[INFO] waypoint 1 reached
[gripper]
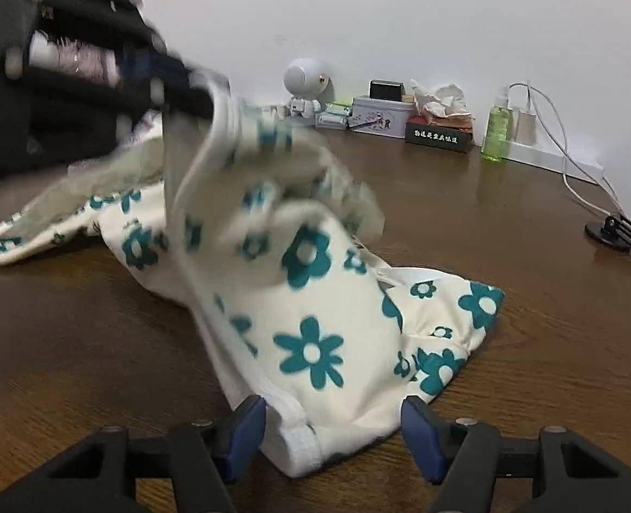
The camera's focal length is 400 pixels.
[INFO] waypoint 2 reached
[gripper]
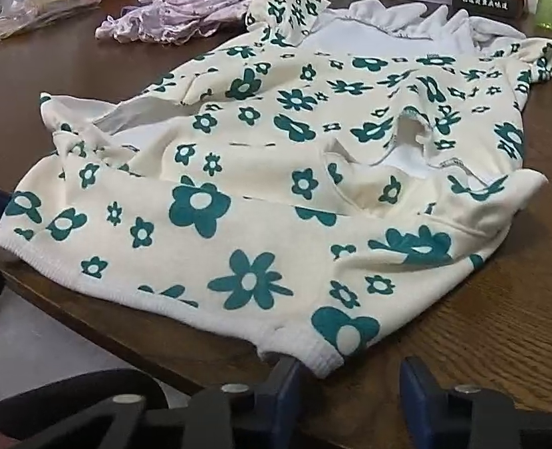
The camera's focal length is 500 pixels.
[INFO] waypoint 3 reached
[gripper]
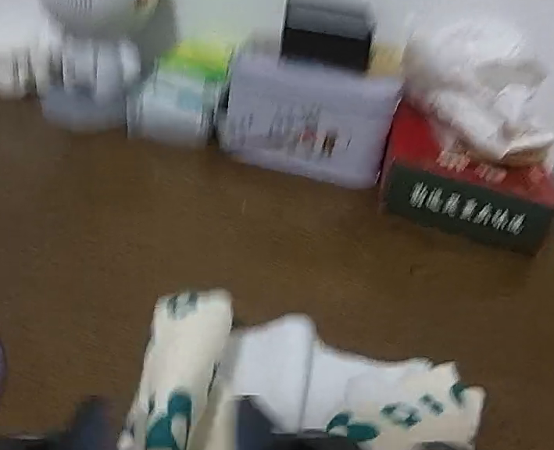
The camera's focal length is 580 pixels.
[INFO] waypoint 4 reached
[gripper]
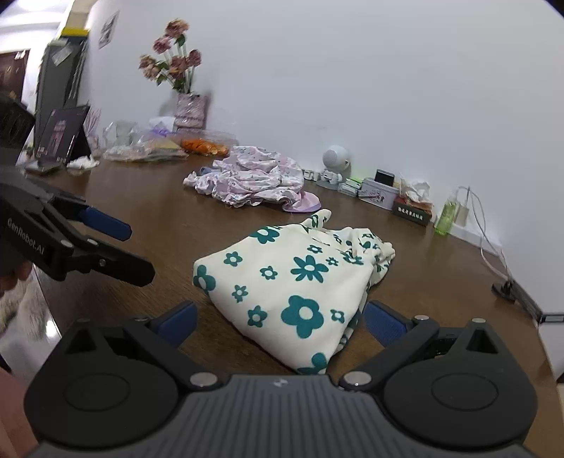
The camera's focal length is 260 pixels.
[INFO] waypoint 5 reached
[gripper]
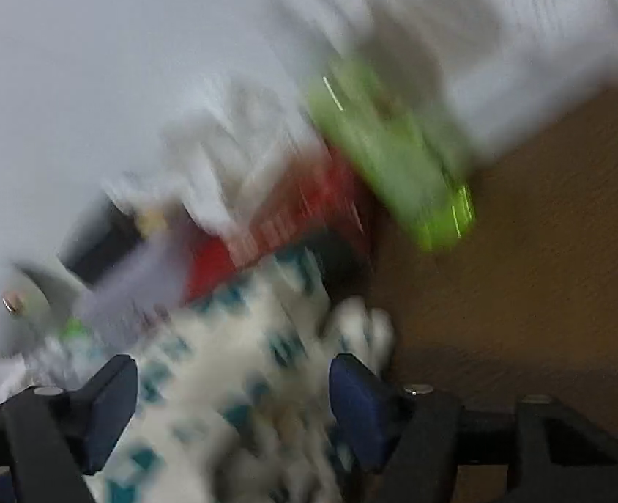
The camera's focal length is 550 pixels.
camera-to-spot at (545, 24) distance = 215 mm.
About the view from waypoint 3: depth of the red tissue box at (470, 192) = 325 mm.
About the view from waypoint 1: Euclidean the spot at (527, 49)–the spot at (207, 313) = 672 mm.
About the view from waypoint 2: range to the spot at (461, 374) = 163 mm.
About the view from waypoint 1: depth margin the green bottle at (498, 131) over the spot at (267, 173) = 396 mm.
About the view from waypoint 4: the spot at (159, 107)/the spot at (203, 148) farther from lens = The spot at (159, 107).
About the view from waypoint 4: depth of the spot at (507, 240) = 547 mm.
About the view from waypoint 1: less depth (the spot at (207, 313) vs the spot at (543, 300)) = The spot at (207, 313).
